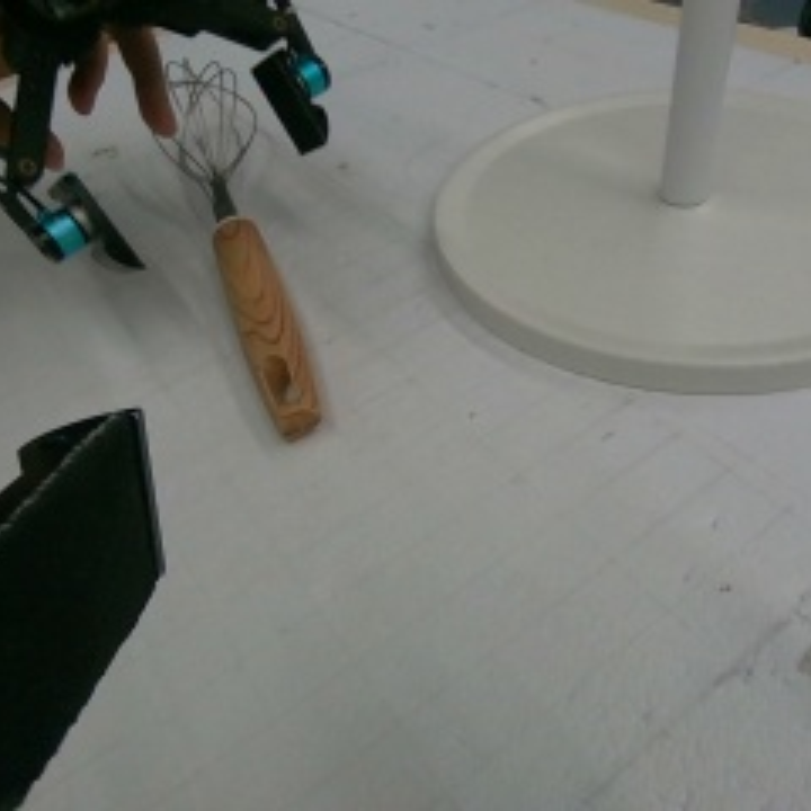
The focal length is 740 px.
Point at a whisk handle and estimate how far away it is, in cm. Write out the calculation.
Pixel: (265, 312)
Endpoints: (242, 335), (293, 318)
Span in pixels = sqrt((293 - 242)^2 + (335 - 318)^2) = 54 px
True span ≈ 1.9 cm
Distance from the camera = focal length * true span / span in pixels = 740 * 1.9 / 54 = 26.0 cm
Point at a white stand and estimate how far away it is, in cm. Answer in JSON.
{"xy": [755, 285], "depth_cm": 25.3}
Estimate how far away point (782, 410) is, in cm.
22.6
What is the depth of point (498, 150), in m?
0.347
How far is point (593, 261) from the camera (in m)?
0.275
